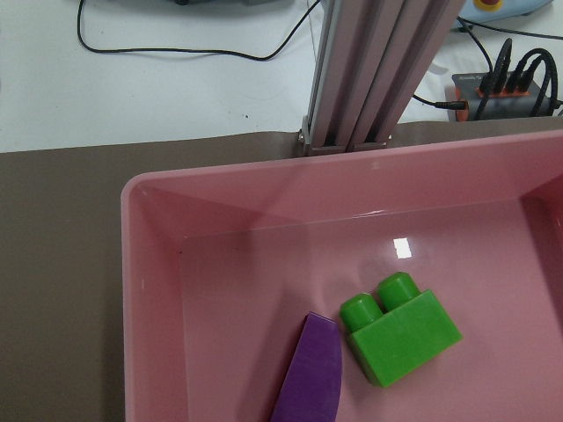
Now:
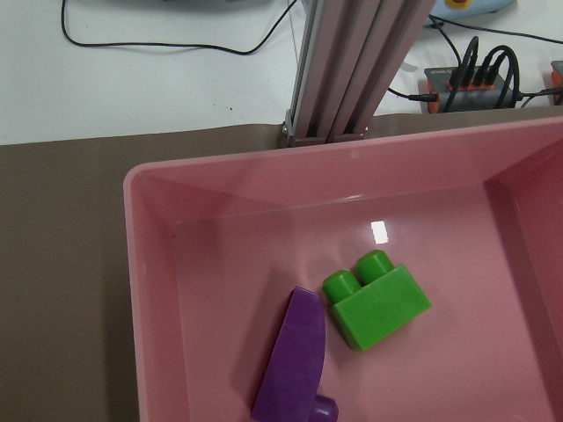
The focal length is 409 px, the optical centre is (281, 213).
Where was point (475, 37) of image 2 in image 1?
[508, 40]
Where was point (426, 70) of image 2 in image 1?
[454, 76]
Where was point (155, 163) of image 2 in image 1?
[155, 175]
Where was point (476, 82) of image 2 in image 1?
[508, 88]
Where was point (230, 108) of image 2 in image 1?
[246, 116]
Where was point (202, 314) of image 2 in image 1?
[208, 338]
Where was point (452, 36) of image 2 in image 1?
[483, 39]
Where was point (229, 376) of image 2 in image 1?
[235, 408]
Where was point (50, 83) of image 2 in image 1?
[63, 89]
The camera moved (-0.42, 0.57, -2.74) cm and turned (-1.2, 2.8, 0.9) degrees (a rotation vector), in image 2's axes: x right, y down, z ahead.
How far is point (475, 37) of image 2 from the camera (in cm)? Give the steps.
Match in image 1: (508, 40)
Lens distortion: small
Without the rotation = (508, 40) rotated by (1.2, -2.8, -0.9) degrees = (482, 31)
Disparity in x = 482 - 475 = 7 px, too small to triangulate
Depth ≈ 42.7 cm
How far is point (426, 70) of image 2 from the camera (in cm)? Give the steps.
Match in image 1: (454, 76)
Lens distortion: small
Without the rotation = (454, 76) rotated by (1.2, -2.8, -0.9) degrees = (430, 67)
Disparity in x = 430 - 426 = 4 px, too small to triangulate
Depth ≈ 51.7 cm
